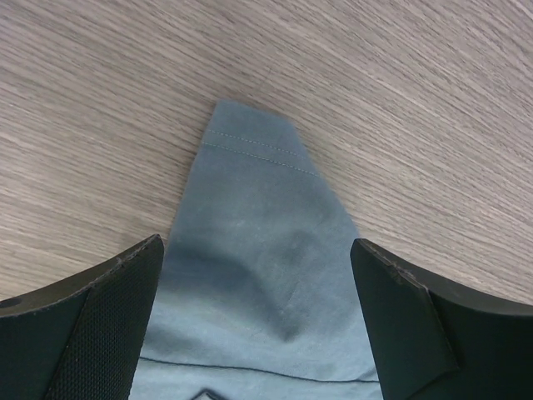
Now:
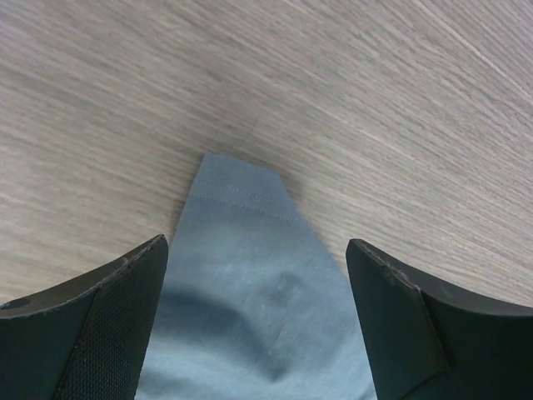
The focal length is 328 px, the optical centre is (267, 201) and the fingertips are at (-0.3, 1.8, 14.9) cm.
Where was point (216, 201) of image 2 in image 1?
[229, 150]
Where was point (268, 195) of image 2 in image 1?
[283, 146]
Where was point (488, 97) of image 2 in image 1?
[521, 49]
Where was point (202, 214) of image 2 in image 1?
[214, 165]
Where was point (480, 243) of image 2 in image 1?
[507, 211]
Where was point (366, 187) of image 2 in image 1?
[386, 144]
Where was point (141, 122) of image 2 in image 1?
[153, 65]
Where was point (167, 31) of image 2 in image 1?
out of view
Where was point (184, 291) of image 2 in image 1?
[194, 246]
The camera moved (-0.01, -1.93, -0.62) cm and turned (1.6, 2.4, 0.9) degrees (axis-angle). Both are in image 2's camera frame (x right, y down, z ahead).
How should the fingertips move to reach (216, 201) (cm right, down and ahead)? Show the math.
Same point in image 1: (229, 150)
Lens distortion: small
Without the rotation = (229, 150) rotated by (-1.6, -2.4, -0.9) degrees = (214, 160)
Disparity in y = 160 - 201 = -41 px
Pixels from centre = 160 - 201 = -41 px
Depth = (focal length * move down - pixels from centre * move ahead) / disparity = (328 * (-1.93) - (-41) * (-0.62)) / (-41) = (-633.04 - 25.42) / (-41) = -658.46 / (-41) = 16.1 cm
Right of the camera = (x - centre x) * depth / focal length = (216 - 267) * 16.1 / 328 = -2.5 cm
Down from the camera = (y - centre y) * depth / focal length = (201 - 201) * 16.1 / 328 = 0.0 cm
Offset = (right, down, depth) - fingertips = (-2.5, 0.0, 16.1) - (-0.3, 1.8, 14.9) = (-2.2, -1.8, 1.2) cm
If I closed now, would that point be between the fingertips? no
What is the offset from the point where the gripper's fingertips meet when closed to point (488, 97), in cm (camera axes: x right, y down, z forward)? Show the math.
Same point in image 1: (521, 49)
Lens distortion: small
Without the rotation = (521, 49) rotated by (-1.6, -2.4, -0.9) degrees = (495, 61)
Disparity in y = 61 - 97 = -36 px
Pixels from centre = 61 - 201 = -140 px
Depth = (focal length * move down - pixels from centre * move ahead) / disparity = (328 * (-1.93) - (-140) * (-0.62)) / (-36) = (-633.04 - 86.8) / (-36) = -719.84 / (-36) = 20.0 cm
Right of the camera ≈ 13.7 cm
Down from the camera ≈ -6.4 cm
Offset = (right, down, depth) - fingertips = (13.7, -6.4, 20.0) - (-0.3, 1.8, 14.9) = (14.0, -8.2, 5.1) cm
If I closed now, would that point be between the fingertips? no
